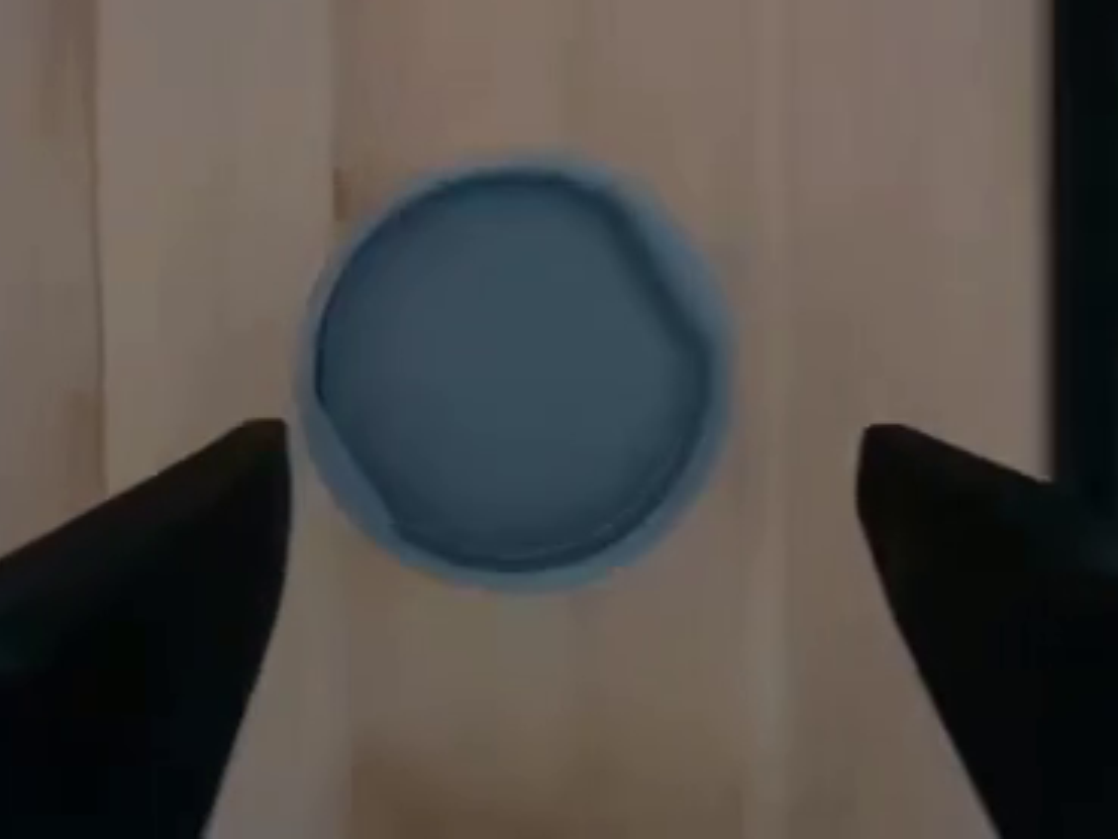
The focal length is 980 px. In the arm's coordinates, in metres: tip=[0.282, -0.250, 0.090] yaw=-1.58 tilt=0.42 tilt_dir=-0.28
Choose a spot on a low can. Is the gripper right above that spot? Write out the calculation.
Low can: at (513, 368)
Spot straight below the gripper: (531, 438)
Gap right in the image ≈ -0.003 m
Gap up in the image ≈ 0.011 m
Image right, in the arm's axes = (cos(yaw), sin(yaw)) = (cos(-1.58), sin(-1.58)) = (-0.009, -1.000)
Image up, in the arm's axes = (-sin(yaw), cos(yaw)) = (1.000, -0.009)
Move = gap right · image right + gap up · image up = -0.003 · (-0.009, -1.000) + 0.011 · (1.000, -0.009) = (0.011, 0.003) m
Goal = tip + move = (0.282, -0.250) + (0.011, 0.003) = (0.293, -0.247) m
Distance to move = √(0.011² + 0.003²) = 0.011 m
Lined up (within 0.02 m)? 0.011 < 0.02, so yes
